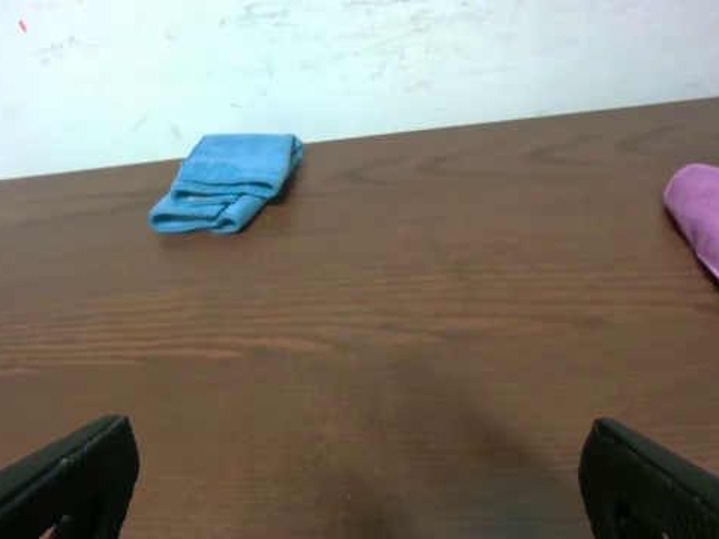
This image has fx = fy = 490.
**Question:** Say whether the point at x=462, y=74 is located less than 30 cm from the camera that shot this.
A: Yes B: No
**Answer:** B: No

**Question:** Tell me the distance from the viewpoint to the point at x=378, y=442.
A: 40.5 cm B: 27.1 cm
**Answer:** B: 27.1 cm

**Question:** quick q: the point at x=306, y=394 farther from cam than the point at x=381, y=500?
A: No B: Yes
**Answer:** B: Yes

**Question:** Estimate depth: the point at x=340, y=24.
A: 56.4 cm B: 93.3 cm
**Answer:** A: 56.4 cm

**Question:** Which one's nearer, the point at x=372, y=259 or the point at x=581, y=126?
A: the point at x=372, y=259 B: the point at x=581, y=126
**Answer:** A: the point at x=372, y=259

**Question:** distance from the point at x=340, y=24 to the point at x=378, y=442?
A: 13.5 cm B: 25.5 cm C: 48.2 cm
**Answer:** C: 48.2 cm

